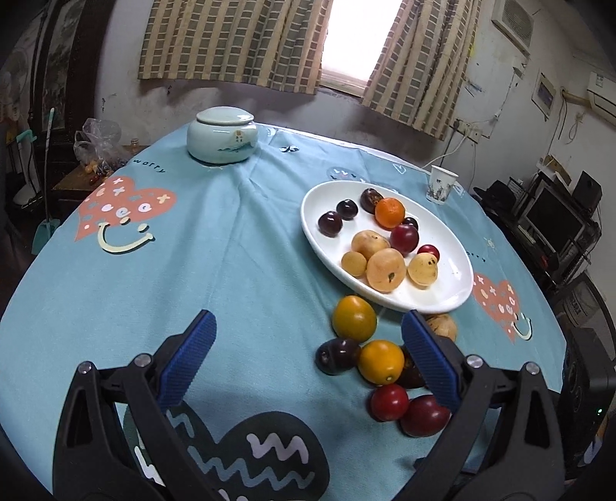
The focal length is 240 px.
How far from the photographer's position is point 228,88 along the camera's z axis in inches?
34.66

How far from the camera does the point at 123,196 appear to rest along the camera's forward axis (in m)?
0.242

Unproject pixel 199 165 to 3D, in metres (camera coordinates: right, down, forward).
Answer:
(-0.185, -0.134, 0.359)

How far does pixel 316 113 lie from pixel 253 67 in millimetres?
377

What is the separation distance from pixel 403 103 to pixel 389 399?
103.8 cm

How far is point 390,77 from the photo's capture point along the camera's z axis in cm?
78.8

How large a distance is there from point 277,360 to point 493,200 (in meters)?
1.407

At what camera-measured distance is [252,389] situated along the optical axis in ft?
0.469

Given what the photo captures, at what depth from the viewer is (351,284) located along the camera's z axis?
0.212 metres

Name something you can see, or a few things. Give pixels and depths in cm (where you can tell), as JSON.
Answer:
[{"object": "plate", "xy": [443, 305]}, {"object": "lidded jar", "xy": [222, 134], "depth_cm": 34.2}, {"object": "paper cup", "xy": [442, 184], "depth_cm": 48.0}]

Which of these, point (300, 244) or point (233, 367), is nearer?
point (233, 367)

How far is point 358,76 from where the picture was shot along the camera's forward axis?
0.889 meters

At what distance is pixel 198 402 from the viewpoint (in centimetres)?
12.2

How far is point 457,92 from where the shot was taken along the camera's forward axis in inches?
30.19

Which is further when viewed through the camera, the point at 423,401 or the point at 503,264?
the point at 503,264

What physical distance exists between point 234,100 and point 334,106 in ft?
1.539

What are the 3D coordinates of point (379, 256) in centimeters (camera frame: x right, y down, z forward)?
(7.0, 1.2, 22.7)

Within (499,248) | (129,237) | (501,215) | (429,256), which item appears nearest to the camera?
(129,237)
